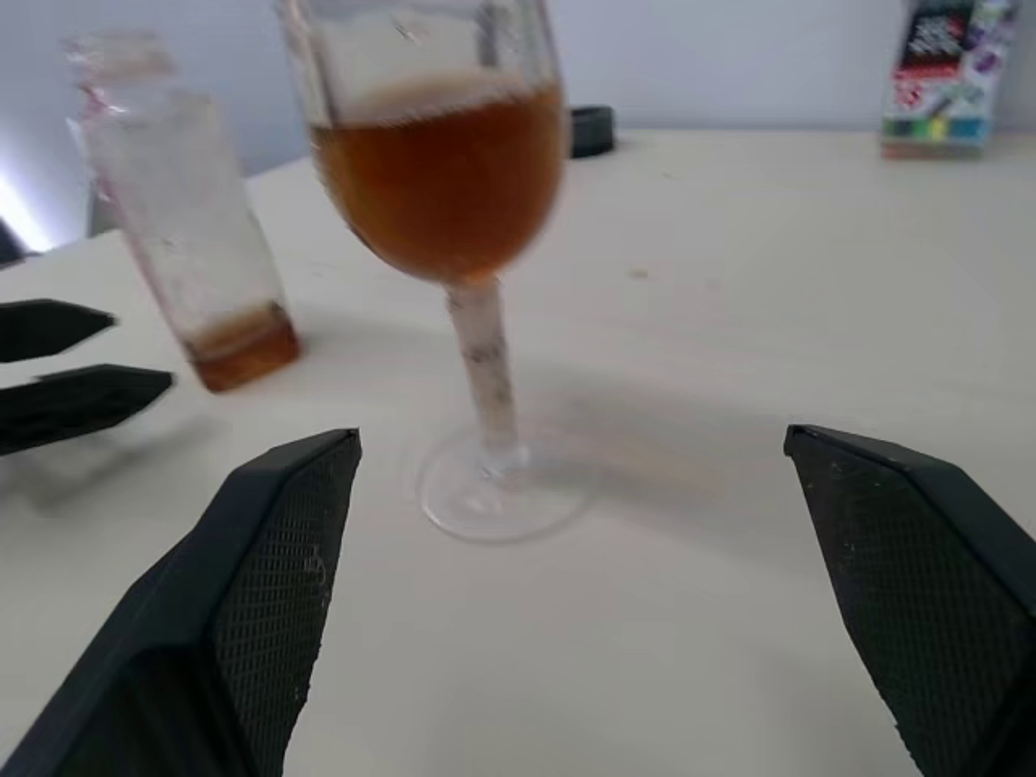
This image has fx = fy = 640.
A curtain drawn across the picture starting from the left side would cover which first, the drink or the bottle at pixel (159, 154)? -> the bottle
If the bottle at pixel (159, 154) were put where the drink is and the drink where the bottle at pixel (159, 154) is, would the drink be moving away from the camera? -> yes
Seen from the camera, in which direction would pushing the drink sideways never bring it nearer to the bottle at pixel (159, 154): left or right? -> right
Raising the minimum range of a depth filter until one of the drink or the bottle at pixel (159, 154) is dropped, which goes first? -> the drink
